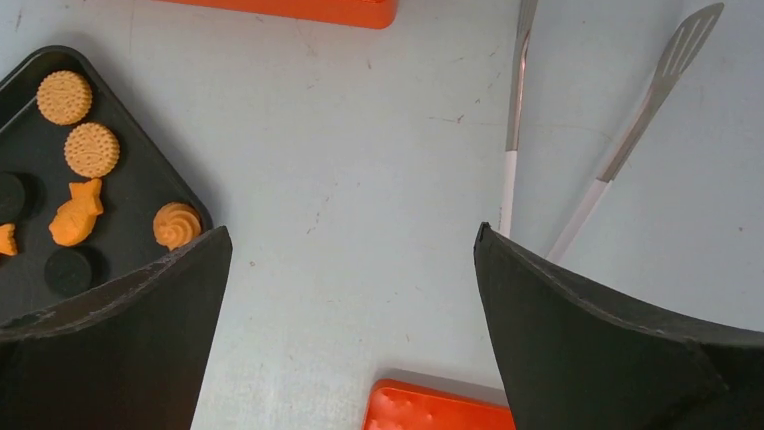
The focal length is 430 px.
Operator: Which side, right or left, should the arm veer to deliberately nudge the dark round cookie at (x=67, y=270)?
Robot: left
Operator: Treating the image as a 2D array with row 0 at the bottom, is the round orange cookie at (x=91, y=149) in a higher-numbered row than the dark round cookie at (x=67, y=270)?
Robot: yes
